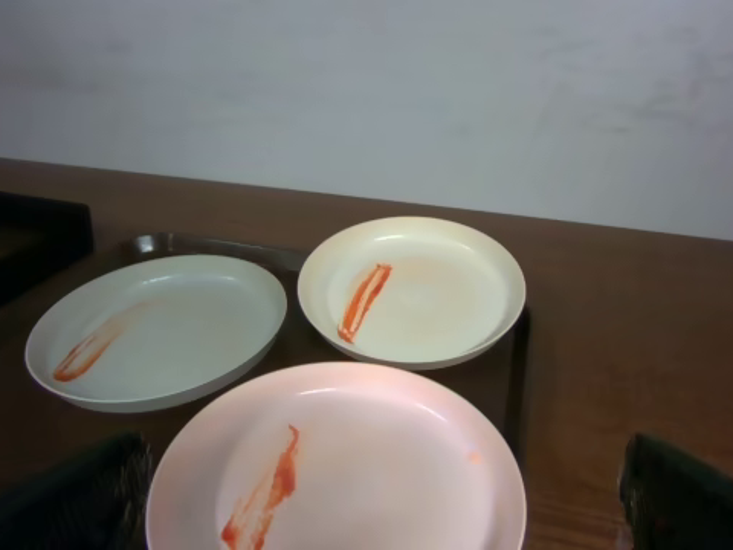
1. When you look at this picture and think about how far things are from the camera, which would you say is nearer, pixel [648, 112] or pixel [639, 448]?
pixel [639, 448]
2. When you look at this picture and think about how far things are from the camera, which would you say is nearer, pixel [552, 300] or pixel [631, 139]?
pixel [552, 300]
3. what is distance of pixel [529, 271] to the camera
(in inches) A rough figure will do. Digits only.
19
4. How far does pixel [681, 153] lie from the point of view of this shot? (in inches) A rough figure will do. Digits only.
21
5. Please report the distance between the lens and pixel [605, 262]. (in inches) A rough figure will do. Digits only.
20
